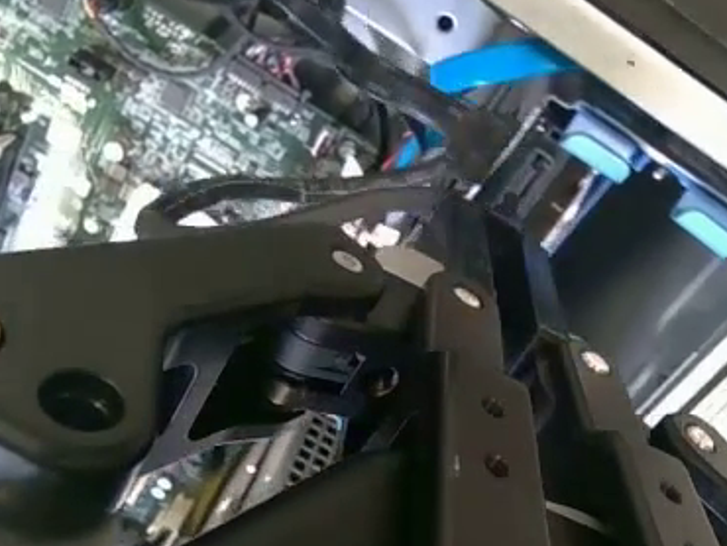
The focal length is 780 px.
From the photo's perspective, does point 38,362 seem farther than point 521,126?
No

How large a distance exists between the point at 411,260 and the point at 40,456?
0.076 metres

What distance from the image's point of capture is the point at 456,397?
90 mm

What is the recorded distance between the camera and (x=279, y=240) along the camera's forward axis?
11.1cm

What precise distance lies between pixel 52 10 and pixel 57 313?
295 millimetres

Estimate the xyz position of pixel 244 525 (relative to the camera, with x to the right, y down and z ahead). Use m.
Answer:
(-0.011, 0.024, 0.074)

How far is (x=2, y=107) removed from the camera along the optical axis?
0.360m

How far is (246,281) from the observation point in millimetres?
101

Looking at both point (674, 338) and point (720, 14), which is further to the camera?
point (674, 338)

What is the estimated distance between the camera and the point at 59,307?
0.082 metres

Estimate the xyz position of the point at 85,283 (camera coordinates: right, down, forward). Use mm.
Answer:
(-29, 1, 87)

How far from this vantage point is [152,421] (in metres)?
0.075

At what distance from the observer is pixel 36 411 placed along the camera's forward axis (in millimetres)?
70

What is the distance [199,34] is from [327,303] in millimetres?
250

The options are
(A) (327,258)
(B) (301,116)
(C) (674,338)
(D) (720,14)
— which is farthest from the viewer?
(B) (301,116)

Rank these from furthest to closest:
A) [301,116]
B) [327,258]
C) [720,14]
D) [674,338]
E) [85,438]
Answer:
[301,116]
[674,338]
[720,14]
[327,258]
[85,438]

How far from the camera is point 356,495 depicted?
0.082 metres

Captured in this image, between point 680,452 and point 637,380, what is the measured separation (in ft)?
0.371

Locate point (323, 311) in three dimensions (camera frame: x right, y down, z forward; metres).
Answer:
(-0.005, 0.005, 0.108)

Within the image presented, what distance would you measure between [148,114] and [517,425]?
0.293m

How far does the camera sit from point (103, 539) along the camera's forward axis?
0.073 m

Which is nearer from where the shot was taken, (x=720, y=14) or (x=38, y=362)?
(x=38, y=362)

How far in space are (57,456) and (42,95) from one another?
321 millimetres
